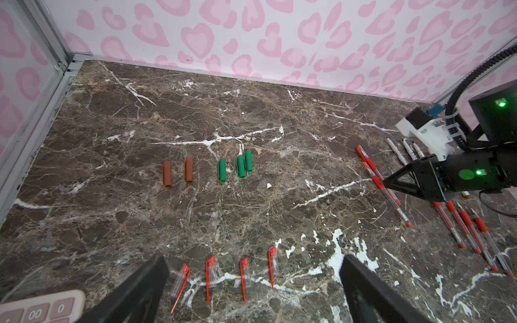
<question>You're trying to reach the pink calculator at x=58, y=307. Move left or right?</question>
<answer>That's left.</answer>
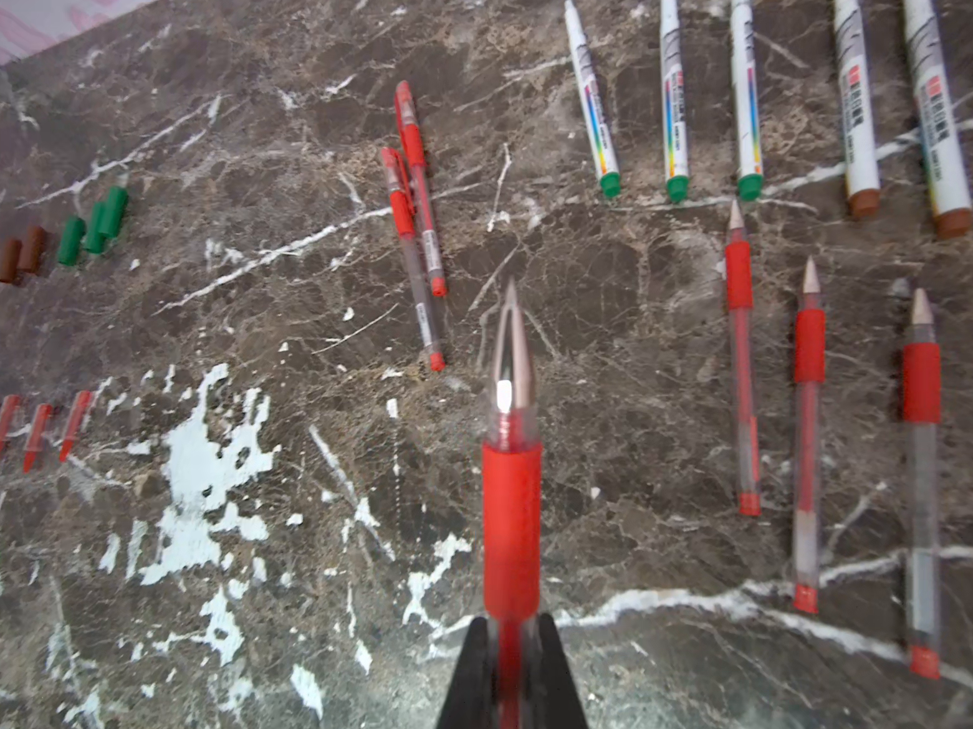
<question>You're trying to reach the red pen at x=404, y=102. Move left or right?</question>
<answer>That's left.</answer>
